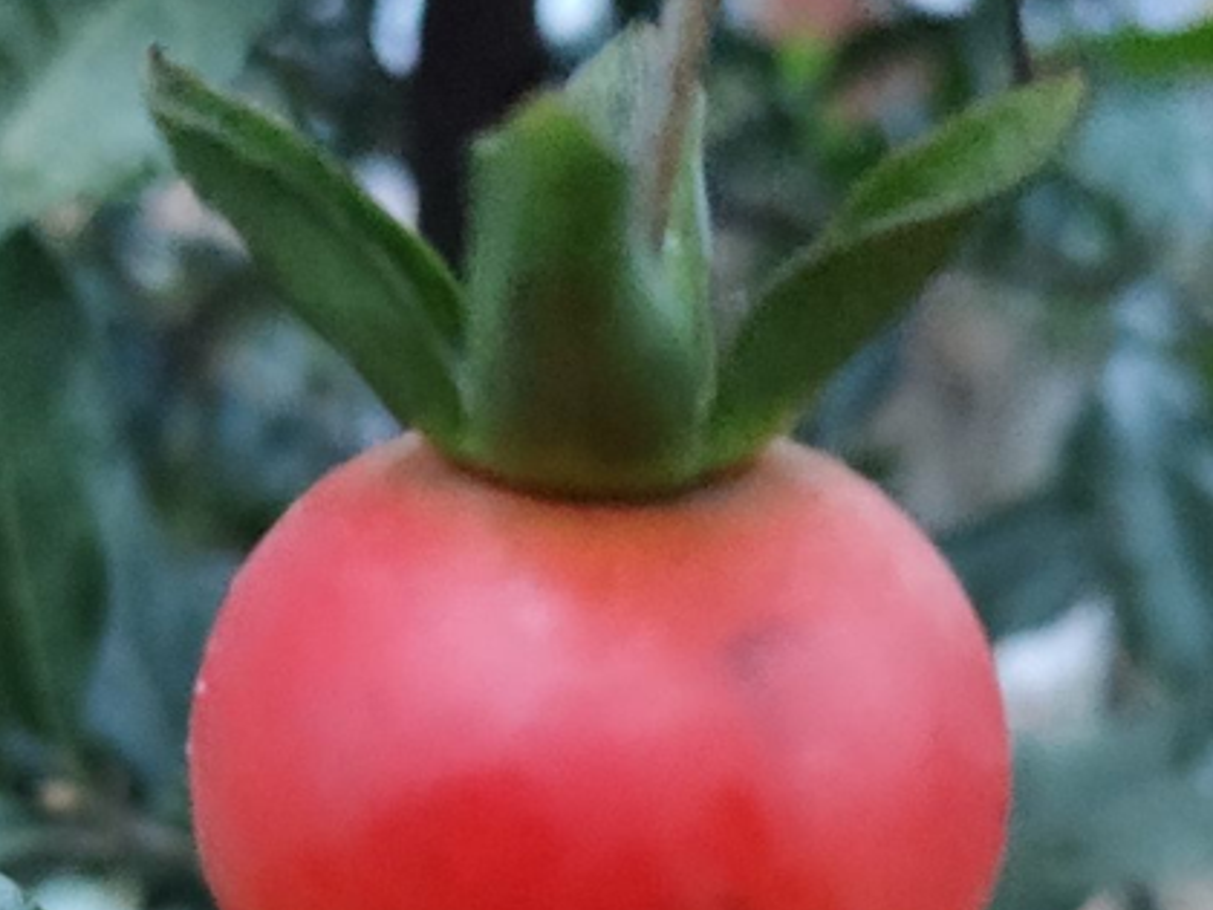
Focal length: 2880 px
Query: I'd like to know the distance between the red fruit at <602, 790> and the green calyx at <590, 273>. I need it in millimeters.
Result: I get 14 mm.
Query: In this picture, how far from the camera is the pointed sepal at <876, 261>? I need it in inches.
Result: Close to 3.0 in.
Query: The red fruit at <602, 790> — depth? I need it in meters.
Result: 0.074 m from the camera.
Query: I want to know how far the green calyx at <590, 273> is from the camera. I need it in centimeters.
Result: Roughly 7.5 cm.
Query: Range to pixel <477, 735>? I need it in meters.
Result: Maybe 0.074 m.
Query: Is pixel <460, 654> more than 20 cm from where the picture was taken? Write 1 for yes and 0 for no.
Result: 0
